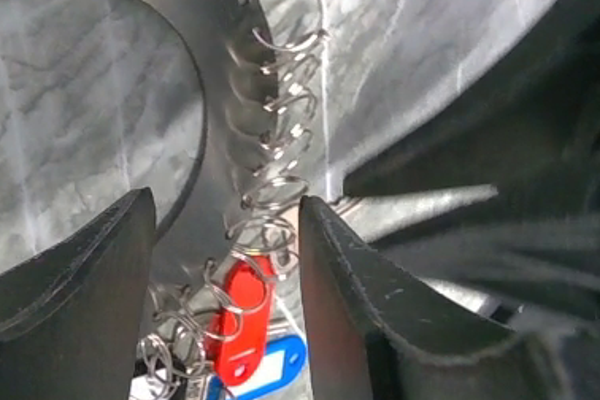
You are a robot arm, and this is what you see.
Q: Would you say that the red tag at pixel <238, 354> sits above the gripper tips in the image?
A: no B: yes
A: A
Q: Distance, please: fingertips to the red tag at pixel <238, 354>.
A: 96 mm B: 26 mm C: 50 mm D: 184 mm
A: A
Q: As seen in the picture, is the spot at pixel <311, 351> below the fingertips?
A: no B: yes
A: B
